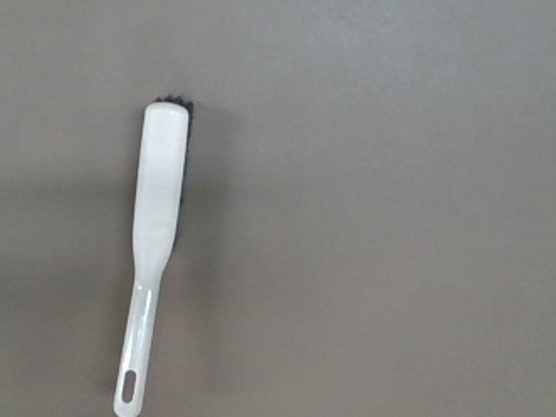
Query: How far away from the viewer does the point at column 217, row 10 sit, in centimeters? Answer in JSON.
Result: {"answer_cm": 58.4}
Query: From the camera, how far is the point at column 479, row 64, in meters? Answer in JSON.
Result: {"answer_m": 0.599}
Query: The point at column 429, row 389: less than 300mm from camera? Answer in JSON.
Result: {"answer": false}
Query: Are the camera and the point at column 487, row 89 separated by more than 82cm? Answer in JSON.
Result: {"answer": false}
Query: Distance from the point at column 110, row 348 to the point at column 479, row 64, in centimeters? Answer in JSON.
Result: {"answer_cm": 44.7}
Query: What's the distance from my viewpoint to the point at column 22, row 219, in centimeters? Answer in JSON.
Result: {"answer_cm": 61.8}
